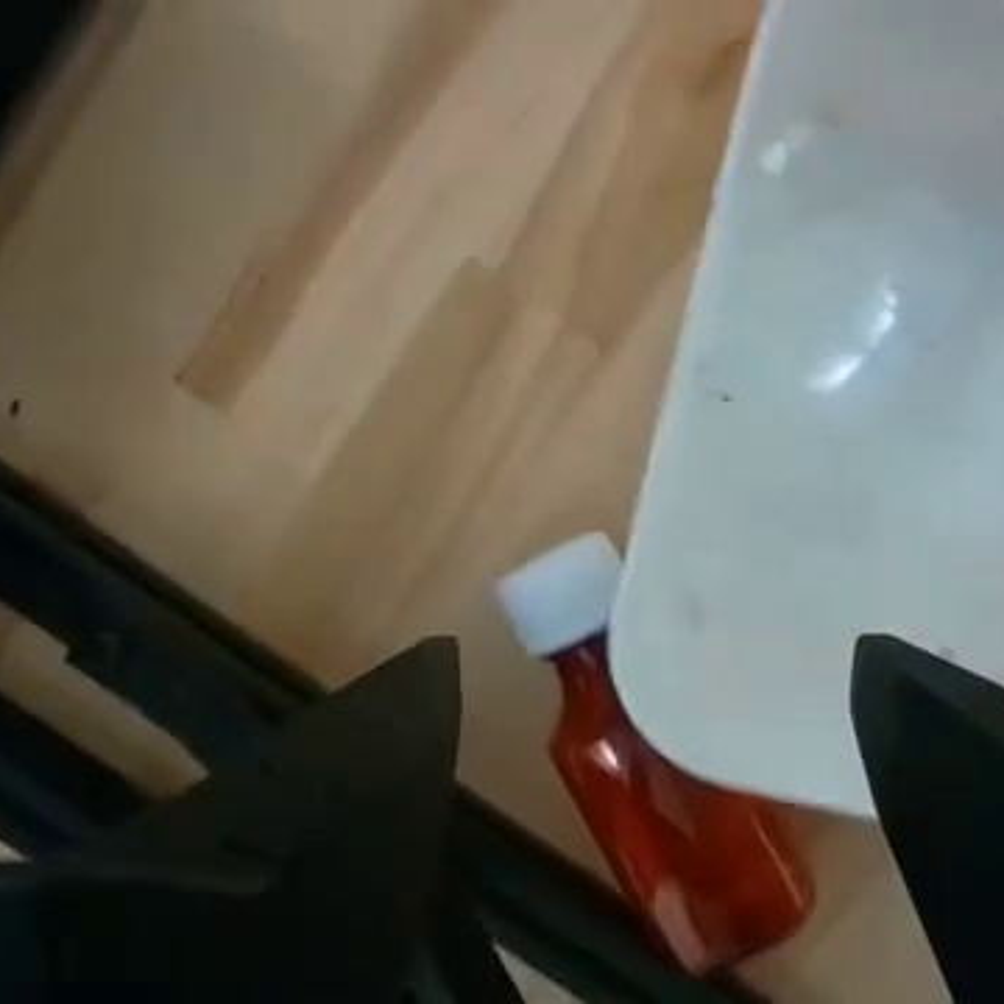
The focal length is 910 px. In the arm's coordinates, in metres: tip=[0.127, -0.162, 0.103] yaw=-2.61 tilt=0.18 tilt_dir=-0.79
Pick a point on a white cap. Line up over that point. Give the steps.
White cap: pixel (556, 595)
Spot straight below the gripper: (644, 504)
Error right in the image ≈ -0.021 m
Error up in the image ≈ -0.020 m
Image right, in the arm's axes = (cos(yaw), sin(yaw)) = (cos(-2.61), sin(-2.61)) = (-0.862, -0.507)
Image up, in the arm's axes = (-sin(yaw), cos(yaw)) = (0.507, -0.862)
Move = error right · image right + error up · image up = -0.021 · (-0.862, -0.507) + (-0.020) · (0.507, -0.862) = (0.008, 0.028) m
Target = tip + move = (0.127, -0.162) + (0.008, 0.028) = (0.135, -0.134) m
Length of the move = √(0.008² + 0.028²) = 0.029 m
Lined up before the move (within 0.02 m)? 0.029 ≥ 0.02, so no
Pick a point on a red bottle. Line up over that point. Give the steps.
Red bottle: pixel (704, 863)
Spot straight below the gripper: (644, 504)
Error right in the image ≈ 0.015 m
Error up in the image ≈ -0.084 m
Image right, in the arm's axes = (cos(yaw), sin(yaw)) = (cos(-2.61), sin(-2.61)) = (-0.862, -0.507)
Image up, in the arm's axes = (-sin(yaw), cos(yaw)) = (0.507, -0.862)
Move = error right · image right + error up · image up = 0.015 · (-0.862, -0.507) + (-0.084) · (0.507, -0.862) = (-0.056, 0.065) m
Target = tip + move = (0.127, -0.162) + (-0.056, 0.065) = (0.071, -0.097) m
Length of the move = √((-0.056)² + 0.065²) = 0.086 m
Lined up before the move (within 0.02 m)? 0.086 ≥ 0.02, so no
